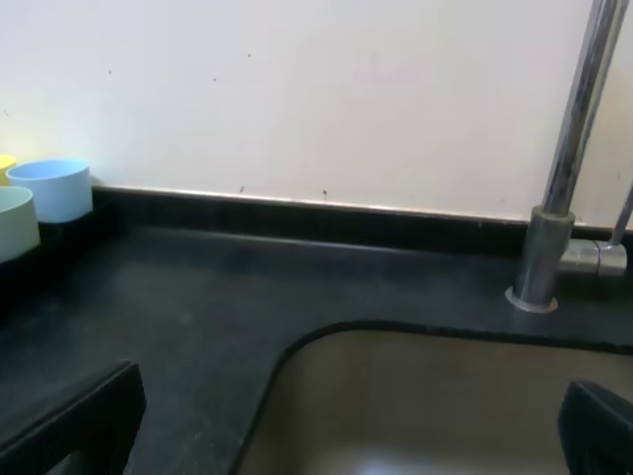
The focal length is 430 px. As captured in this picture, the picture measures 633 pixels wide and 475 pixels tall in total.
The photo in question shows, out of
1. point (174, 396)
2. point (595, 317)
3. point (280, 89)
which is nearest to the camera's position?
point (174, 396)

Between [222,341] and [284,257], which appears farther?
[284,257]

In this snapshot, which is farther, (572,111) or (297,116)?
(297,116)

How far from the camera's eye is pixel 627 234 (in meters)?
0.441

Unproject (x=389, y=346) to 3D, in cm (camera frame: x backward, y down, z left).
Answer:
(-35.8, 9.1, -6.2)

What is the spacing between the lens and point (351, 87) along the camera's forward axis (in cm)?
44.5

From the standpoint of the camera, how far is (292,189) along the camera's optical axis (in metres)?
0.501

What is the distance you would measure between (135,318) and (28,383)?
0.087m

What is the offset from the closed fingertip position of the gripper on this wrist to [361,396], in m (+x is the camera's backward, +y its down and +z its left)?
(-0.242, 0.090, -0.028)

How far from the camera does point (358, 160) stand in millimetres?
474

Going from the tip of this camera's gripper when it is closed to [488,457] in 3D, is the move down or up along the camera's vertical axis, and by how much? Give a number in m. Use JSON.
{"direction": "down", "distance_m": 0.120}

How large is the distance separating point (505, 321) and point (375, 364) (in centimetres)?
12.2

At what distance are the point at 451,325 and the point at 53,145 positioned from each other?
0.491 metres

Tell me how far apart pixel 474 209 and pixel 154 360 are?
1.151 ft

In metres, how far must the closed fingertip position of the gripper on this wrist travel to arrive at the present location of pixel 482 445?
0.260

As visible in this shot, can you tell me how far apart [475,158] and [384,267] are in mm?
151

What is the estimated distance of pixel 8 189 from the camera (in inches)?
16.74

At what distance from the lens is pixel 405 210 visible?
48.1 cm

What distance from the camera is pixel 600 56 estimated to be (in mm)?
312

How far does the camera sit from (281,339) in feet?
1.146

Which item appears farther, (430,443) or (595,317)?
(595,317)

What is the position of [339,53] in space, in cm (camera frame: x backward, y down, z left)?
(-43.4, -18.5, -2.4)

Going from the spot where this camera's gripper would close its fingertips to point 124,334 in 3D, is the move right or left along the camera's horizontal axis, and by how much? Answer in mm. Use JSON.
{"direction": "left", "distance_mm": 162}

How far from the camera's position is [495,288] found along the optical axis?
1.360 ft

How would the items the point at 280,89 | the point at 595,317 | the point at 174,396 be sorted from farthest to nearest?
the point at 280,89 → the point at 595,317 → the point at 174,396

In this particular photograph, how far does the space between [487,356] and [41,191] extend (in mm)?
452

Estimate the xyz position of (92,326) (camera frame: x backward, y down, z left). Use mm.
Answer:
(-369, 73, 183)
